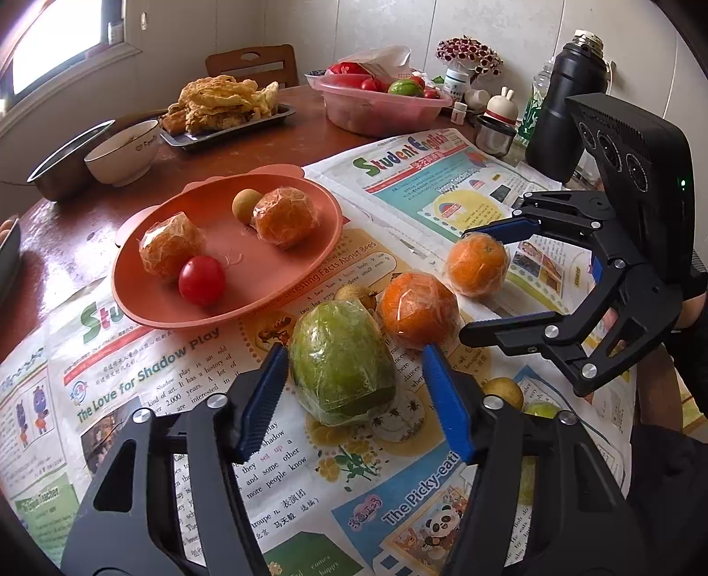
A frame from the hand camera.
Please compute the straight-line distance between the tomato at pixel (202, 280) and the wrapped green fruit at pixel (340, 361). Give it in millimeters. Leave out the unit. 90
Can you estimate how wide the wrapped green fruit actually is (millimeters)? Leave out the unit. 39
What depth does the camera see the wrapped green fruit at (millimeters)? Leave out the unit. 91
